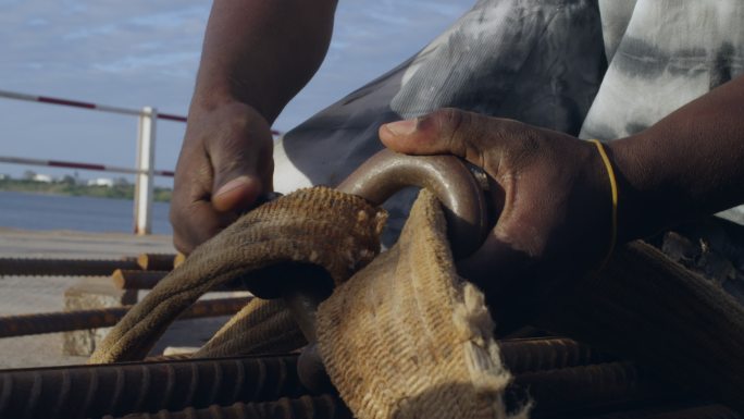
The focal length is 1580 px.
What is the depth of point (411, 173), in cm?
81.6
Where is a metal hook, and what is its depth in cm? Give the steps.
Pixel: (376, 193)
Edges: (298, 373), (457, 158)
Size in the image = √((457 − 298)² + (373 − 158)²) = 267 px
Real size ≈ 13.7 cm
Depth = focal length × real size / size in the image = 1580 × 13.7 / 267 = 81.1 cm
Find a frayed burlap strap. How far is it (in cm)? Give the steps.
Pixel: (249, 253)
Edges: (90, 357), (369, 205)
Size in the image = √((369 − 90)² + (357 − 205)²) = 318 px
Real size ≈ 17.1 cm
Depth = focal length × real size / size in the image = 1580 × 17.1 / 318 = 85.0 cm
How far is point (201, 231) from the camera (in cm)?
101.8
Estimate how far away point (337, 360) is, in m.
0.77
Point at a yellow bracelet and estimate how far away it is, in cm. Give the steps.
Pixel: (614, 201)
Edges: (597, 139), (604, 267)
Size in the image = √((604 − 597)² + (267 − 139)²) = 128 px
Real size ≈ 6.7 cm
Depth = focal length × real size / size in the image = 1580 × 6.7 / 128 = 82.7 cm
